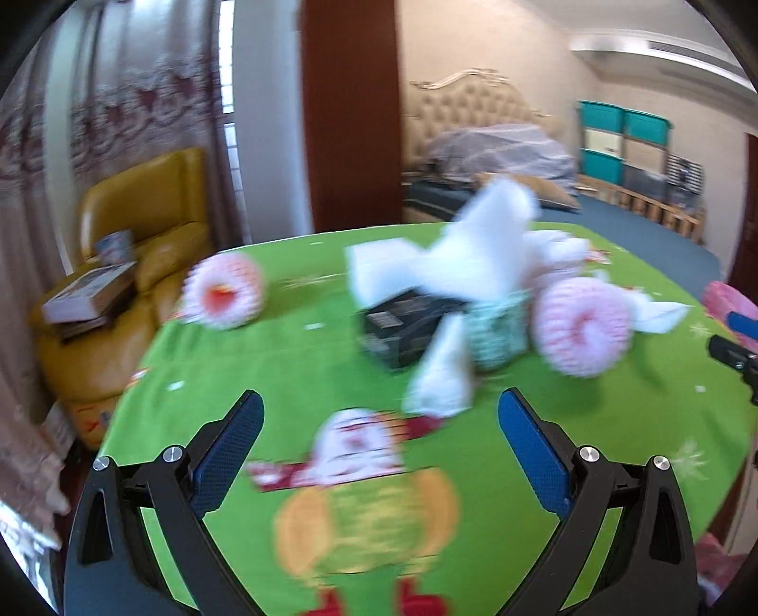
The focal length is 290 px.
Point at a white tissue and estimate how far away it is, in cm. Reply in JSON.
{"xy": [440, 390], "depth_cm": 17.2}
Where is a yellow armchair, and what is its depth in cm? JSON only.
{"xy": [156, 200], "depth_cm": 104.1}
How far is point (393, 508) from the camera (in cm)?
13.2
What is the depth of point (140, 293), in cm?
77.5
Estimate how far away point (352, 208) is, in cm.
76.6
